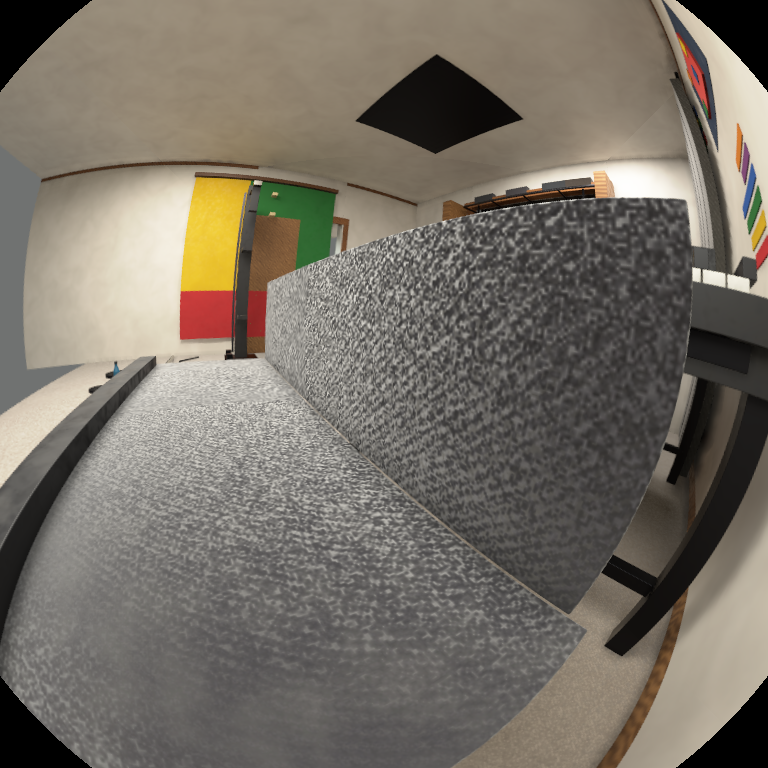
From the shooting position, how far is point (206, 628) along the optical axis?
4.17 inches

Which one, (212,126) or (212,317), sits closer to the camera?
(212,126)

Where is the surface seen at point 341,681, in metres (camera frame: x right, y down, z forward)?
(-0.022, 0.156, 0.094)

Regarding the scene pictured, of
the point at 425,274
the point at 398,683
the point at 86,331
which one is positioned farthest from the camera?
the point at 86,331

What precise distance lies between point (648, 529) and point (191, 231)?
5.307 m

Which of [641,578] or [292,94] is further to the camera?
[292,94]

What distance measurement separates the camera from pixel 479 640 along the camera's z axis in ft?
0.397

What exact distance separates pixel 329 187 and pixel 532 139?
323.3cm

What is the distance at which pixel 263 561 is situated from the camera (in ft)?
0.569

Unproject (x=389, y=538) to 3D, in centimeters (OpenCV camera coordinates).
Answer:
(0.5, 12.7, 21.7)

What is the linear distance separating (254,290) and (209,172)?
205.2cm

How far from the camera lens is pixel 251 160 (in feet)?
10.167

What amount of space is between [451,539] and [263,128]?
4129 millimetres

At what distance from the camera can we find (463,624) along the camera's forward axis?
0.441ft

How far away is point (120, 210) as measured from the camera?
238.0 centimetres

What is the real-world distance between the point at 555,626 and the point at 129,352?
4831mm

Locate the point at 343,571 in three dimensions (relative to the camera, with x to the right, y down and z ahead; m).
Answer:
(-0.029, 0.134, 0.177)

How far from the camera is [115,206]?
7.569ft

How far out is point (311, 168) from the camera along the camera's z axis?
357.3 centimetres

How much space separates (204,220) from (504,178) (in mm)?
4402

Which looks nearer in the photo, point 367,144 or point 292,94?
point 292,94

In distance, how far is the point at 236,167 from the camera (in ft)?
10.321

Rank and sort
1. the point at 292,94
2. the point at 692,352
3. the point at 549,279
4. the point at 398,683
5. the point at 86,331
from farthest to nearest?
the point at 86,331, the point at 292,94, the point at 692,352, the point at 549,279, the point at 398,683
